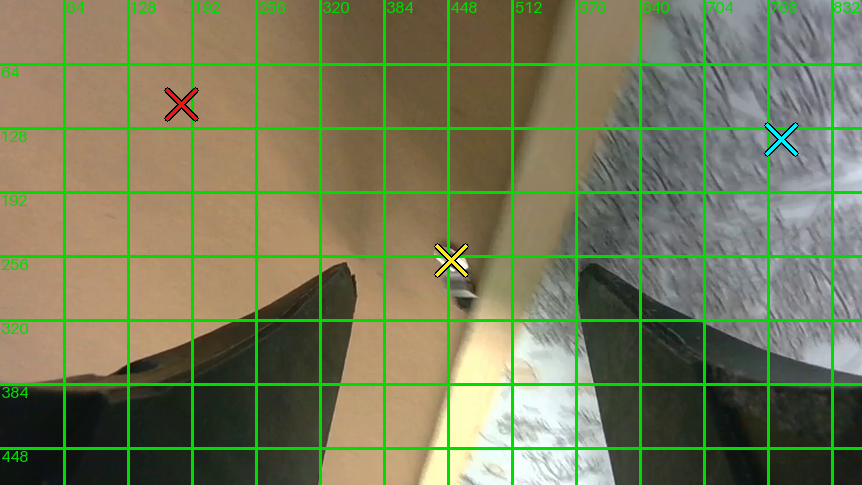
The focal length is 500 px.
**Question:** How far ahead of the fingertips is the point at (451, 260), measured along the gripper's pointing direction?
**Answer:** 0.7 cm.

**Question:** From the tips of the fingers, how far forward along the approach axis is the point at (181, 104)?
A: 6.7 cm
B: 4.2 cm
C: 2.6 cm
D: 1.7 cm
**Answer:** B

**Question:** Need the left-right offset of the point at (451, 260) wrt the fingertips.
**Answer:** 0.4 cm left.

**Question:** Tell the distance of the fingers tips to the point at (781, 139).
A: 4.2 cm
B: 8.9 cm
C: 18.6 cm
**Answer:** B

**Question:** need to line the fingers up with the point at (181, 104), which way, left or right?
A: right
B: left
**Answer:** B

